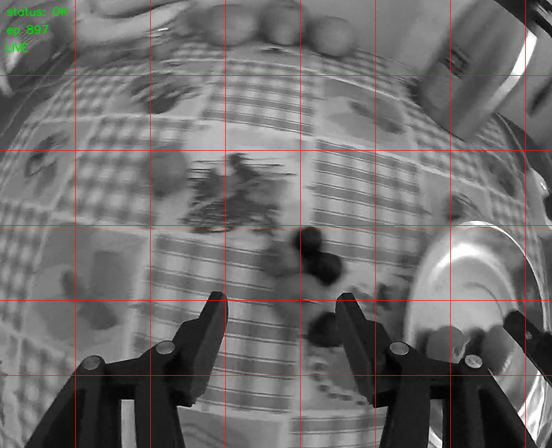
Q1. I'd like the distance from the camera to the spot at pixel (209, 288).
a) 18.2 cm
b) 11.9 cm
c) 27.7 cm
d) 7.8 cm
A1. a

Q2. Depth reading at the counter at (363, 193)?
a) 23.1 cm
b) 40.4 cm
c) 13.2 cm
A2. a

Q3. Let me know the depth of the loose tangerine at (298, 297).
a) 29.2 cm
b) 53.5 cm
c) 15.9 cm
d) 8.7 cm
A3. c

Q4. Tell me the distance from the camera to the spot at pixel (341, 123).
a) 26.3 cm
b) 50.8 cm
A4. a

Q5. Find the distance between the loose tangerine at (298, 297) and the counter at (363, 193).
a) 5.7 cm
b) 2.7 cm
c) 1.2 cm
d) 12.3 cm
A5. d

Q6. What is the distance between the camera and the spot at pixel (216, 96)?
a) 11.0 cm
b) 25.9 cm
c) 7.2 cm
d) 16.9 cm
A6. b

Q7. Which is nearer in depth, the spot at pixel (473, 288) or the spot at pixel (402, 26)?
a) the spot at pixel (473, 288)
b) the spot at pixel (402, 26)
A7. a

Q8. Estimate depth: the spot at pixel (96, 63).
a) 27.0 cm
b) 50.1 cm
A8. a

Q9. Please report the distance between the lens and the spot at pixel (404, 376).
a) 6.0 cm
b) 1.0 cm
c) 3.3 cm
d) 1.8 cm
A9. a

